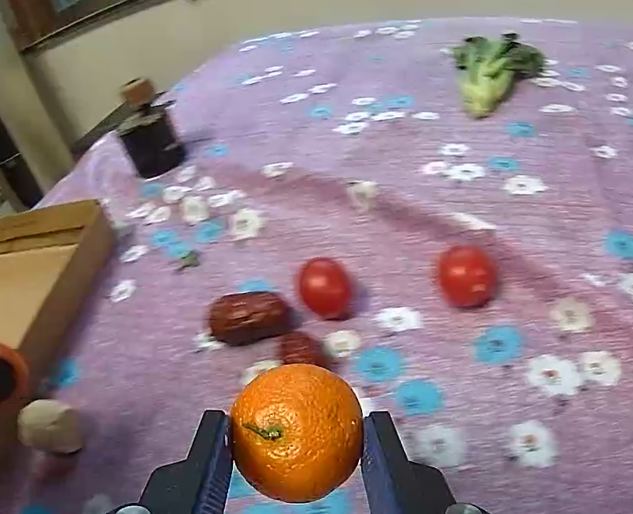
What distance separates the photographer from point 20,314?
32.3cm

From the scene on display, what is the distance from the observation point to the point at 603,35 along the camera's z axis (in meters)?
0.489

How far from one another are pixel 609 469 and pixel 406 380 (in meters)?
0.100

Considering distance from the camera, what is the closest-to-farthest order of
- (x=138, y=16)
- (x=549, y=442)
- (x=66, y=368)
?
1. (x=549, y=442)
2. (x=66, y=368)
3. (x=138, y=16)

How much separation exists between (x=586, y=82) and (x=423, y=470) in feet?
1.454

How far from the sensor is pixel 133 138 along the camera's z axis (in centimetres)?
43.0

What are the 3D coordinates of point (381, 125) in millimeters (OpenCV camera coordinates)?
(56, -114, 409)

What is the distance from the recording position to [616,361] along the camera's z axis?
187 millimetres

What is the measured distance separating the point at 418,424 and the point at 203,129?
410mm

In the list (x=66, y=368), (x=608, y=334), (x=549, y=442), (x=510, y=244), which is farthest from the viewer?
(x=66, y=368)

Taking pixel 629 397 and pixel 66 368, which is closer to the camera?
pixel 629 397

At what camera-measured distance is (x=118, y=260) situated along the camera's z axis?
13.91 inches

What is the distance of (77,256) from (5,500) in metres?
0.174

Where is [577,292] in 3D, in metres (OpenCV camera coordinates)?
(0.124, 0.015, 0.208)

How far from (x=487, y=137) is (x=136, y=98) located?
12.33 inches

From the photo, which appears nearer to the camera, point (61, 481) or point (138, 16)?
point (61, 481)

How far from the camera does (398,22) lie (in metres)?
0.646

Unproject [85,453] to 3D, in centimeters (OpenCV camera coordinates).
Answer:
(-12.1, 10.1, 22.0)

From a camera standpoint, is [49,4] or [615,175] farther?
[49,4]

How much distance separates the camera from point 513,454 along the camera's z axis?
17.3cm

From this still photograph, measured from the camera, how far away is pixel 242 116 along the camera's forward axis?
504 mm

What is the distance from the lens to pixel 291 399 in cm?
11.3

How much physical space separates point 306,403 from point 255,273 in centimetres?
19.1
